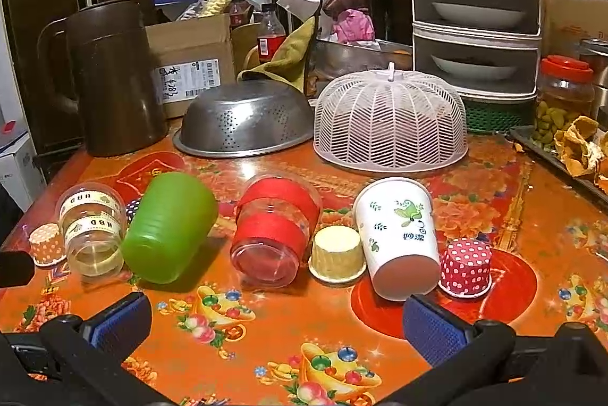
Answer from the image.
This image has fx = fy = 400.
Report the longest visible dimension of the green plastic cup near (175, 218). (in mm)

96 mm

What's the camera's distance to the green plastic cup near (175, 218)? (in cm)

30.6 cm

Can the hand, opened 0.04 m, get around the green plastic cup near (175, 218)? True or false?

false

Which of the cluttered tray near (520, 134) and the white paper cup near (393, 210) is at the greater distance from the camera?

the cluttered tray

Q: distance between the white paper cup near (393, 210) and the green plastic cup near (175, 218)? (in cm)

16.7 cm

